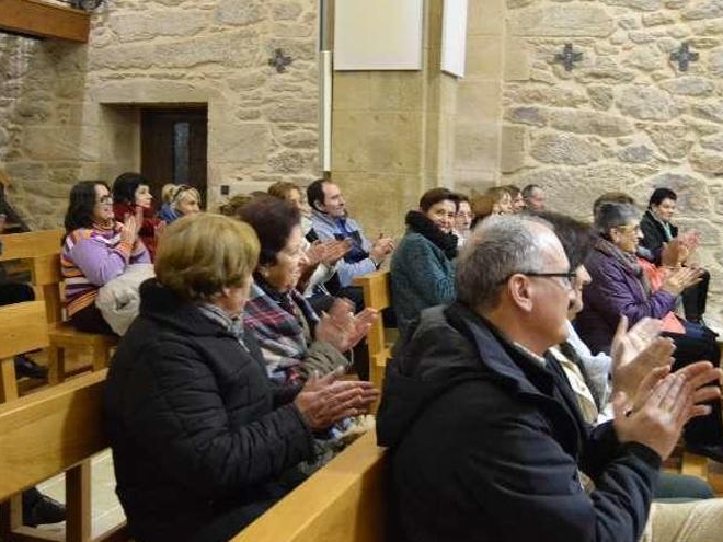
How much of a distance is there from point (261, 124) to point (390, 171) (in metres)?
2.39

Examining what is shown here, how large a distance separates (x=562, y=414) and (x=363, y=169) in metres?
4.13

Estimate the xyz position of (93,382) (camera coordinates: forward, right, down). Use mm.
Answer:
(2025, -598, 250)

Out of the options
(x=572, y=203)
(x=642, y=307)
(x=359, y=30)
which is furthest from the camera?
(x=572, y=203)

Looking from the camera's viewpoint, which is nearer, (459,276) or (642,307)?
(459,276)

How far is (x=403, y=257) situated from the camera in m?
4.00

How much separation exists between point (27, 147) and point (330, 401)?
729cm

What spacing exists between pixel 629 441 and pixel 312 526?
687mm

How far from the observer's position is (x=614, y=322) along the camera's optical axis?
370 cm

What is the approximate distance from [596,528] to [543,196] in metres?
5.66

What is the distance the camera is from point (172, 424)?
68.4 inches

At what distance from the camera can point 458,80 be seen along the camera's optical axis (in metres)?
6.78

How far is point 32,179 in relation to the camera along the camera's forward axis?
8.49 metres

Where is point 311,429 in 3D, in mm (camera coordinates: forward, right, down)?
(2013, -110, 349)

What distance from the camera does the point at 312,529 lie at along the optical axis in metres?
1.32

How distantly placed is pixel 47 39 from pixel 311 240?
4.57m

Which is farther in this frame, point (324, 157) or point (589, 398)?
point (324, 157)

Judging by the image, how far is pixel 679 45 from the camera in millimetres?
6827

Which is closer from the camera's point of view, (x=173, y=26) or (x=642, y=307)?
(x=642, y=307)

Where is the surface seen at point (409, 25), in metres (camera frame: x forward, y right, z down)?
(5.38, 0.28, -1.43)

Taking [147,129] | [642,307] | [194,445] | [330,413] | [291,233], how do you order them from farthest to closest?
1. [147,129]
2. [642,307]
3. [291,233]
4. [330,413]
5. [194,445]

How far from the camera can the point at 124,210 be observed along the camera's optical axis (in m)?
5.50

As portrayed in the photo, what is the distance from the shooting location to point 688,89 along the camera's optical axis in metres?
6.83
